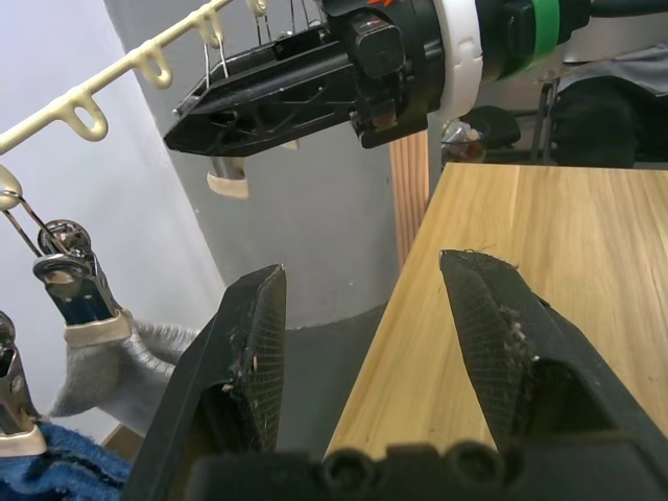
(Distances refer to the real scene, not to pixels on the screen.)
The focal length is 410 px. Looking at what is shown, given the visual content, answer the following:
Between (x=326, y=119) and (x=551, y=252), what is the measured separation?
0.331 m

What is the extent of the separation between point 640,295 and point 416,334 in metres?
0.192

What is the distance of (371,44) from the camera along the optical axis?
0.130 metres

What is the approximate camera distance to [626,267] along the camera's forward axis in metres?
0.371

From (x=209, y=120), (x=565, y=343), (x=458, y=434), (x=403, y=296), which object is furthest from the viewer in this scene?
(x=403, y=296)

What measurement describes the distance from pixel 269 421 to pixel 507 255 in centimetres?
37.6

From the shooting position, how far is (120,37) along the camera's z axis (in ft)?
2.621

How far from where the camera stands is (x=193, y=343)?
7.2cm

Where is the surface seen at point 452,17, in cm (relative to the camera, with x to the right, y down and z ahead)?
(3.9, -7.9, 13.8)

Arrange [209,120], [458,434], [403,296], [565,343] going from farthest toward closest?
1. [403,296]
2. [458,434]
3. [209,120]
4. [565,343]

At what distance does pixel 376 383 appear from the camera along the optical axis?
32.0 centimetres

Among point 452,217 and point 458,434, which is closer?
point 458,434

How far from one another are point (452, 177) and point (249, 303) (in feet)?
1.623

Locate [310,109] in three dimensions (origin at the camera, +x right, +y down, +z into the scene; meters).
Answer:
(-0.009, -0.049, 0.144)

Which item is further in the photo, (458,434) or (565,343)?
(458,434)

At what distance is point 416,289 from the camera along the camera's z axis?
38.9cm

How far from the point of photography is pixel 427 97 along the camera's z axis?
0.521ft

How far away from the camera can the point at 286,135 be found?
14.9cm

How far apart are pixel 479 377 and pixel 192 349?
56 millimetres

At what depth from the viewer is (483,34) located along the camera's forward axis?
5.72 inches

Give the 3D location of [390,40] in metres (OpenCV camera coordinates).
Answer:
(0.017, -0.067, 0.132)

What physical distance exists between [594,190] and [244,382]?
20.31 inches

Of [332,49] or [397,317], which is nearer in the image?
[332,49]
